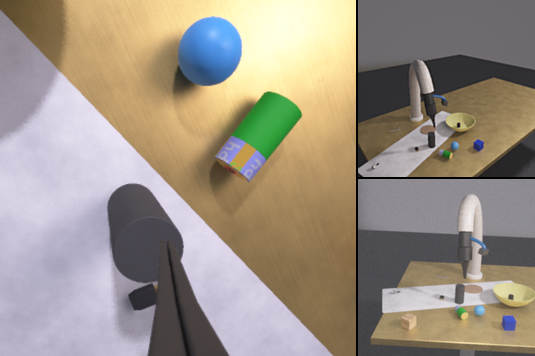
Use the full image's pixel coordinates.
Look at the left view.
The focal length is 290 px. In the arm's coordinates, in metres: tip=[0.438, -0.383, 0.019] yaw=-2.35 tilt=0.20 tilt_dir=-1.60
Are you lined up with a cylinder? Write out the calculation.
Cylinder: at (139, 232)
Spot straight below the gripper: (150, 218)
Offset right in the image ≈ -0.006 m
Offset up in the image ≈ -0.008 m
Image right, in the arm's axes = (cos(yaw), sin(yaw)) = (cos(-2.35), sin(-2.35)) = (-0.703, -0.711)
Image up, in the arm's axes = (-sin(yaw), cos(yaw)) = (0.711, -0.703)
Move = offset right × image right + offset up × image up = -0.006 × (-0.703, -0.711) + (-0.008) × (0.711, -0.703) = (-0.001, 0.010) m
Target = tip + move = (0.438, -0.383) + (-0.001, 0.010) = (0.437, -0.373) m
Length of the move = √((-0.001)² + 0.010²) = 0.010 m
Lined up (within 0.02 m)? 0.010 < 0.02, so yes
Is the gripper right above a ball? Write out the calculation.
Ball: at (209, 51)
Spot straight below the gripper: (150, 218)
Offset right in the image ≈ 0.045 m
Offset up in the image ≈ 0.091 m
Image right, in the arm's axes = (cos(yaw), sin(yaw)) = (cos(-2.35), sin(-2.35)) = (-0.703, -0.711)
Image up, in the arm's axes = (-sin(yaw), cos(yaw)) = (0.711, -0.703)
Move = offset right × image right + offset up × image up = 0.045 × (-0.703, -0.711) + 0.091 × (0.711, -0.703) = (0.033, -0.096) m
Target = tip + move = (0.438, -0.383) + (0.033, -0.096) = (0.471, -0.479) m
Length of the move = √(0.033² + (-0.096)²) = 0.102 m
Lined up (within 0.02 m)? 0.102 ≥ 0.02, so no
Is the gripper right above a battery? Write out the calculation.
Battery: at (258, 135)
Spot straight below the gripper: (150, 218)
Offset right in the image ≈ 0.088 m
Offset up in the image ≈ 0.039 m
Image right, in the arm's axes = (cos(yaw), sin(yaw)) = (cos(-2.35), sin(-2.35)) = (-0.703, -0.711)
Image up, in the arm's axes = (-sin(yaw), cos(yaw)) = (0.711, -0.703)
Move = offset right × image right + offset up × image up = 0.088 × (-0.703, -0.711) + 0.039 × (0.711, -0.703) = (-0.034, -0.090) m
Target = tip + move = (0.438, -0.383) + (-0.034, -0.090) = (0.404, -0.473) m
Length of the move = √((-0.034)² + (-0.090)²) = 0.096 m
Lined up (within 0.02 m)? 0.096 ≥ 0.02, so no
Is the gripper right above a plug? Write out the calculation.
Plug: at (143, 297)
Spot straight below the gripper: (150, 218)
Offset right in the image ≈ 0.006 m, after correcting for the viewing angle (in raw pixels, the point is left of the landing spot)
Offset up in the image ≈ -0.100 m
Image right, in the arm's axes = (cos(yaw), sin(yaw)) = (cos(-2.35), sin(-2.35)) = (-0.703, -0.711)
Image up, in the arm's axes = (-sin(yaw), cos(yaw)) = (0.711, -0.703)
Move = offset right × image right + offset up × image up = 0.006 × (-0.703, -0.711) + (-0.100) × (0.711, -0.703) = (-0.075, 0.066) m
Target = tip + move = (0.438, -0.383) + (-0.075, 0.066) = (0.363, -0.317) m
Length of the move = √((-0.075)² + 0.066²) = 0.100 m
Lined up (within 0.02 m)? 0.100 ≥ 0.02, so no
